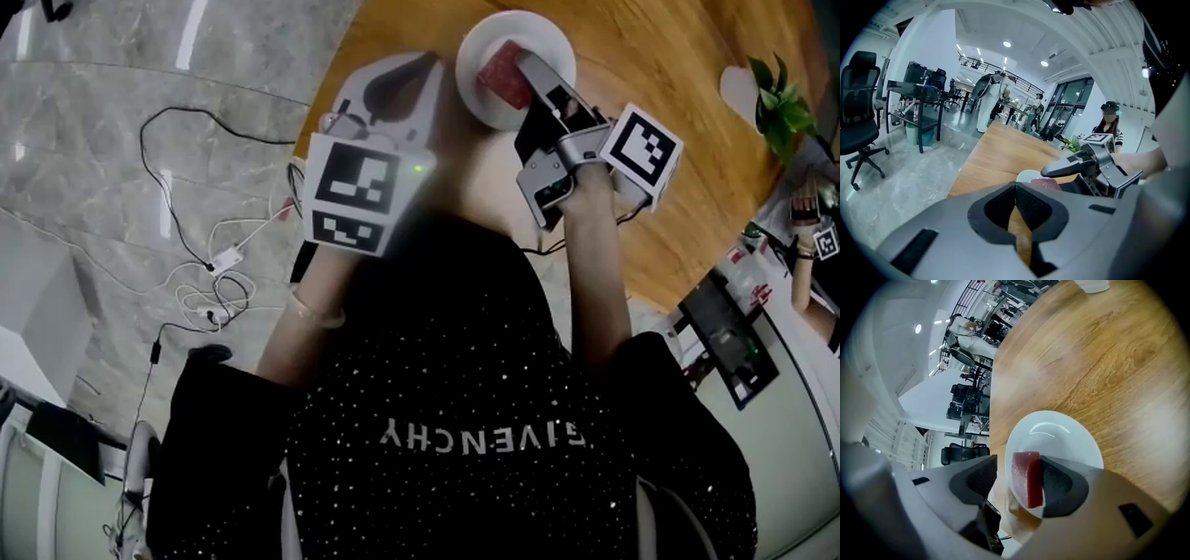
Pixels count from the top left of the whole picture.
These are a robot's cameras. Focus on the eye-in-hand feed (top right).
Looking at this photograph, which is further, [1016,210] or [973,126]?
[973,126]

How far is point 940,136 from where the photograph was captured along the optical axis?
1297 mm

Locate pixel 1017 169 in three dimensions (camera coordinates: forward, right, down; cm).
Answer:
(25.2, 0.9, 9.0)

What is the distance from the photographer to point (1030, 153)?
43.4 centimetres

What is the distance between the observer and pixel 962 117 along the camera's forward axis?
2260 mm

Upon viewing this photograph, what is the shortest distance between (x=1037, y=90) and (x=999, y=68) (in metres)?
3.252

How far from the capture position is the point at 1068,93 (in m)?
4.202

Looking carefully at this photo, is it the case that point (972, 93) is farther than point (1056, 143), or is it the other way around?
point (1056, 143)

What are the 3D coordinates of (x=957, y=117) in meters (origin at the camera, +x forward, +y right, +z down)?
(2.019, -1.603, -0.652)

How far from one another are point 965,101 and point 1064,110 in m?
5.053

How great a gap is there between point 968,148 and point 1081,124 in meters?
3.956

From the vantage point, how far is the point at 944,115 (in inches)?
67.89

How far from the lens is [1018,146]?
456mm

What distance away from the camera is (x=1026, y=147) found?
19.76 inches

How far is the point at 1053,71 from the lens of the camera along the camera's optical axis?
4.609 meters

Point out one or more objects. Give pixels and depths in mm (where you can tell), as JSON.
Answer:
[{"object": "plate", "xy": [1026, 176], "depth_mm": 221}, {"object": "office chair", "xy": [859, 108]}]

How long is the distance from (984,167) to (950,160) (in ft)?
4.322

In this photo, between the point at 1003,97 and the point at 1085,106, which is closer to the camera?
the point at 1003,97
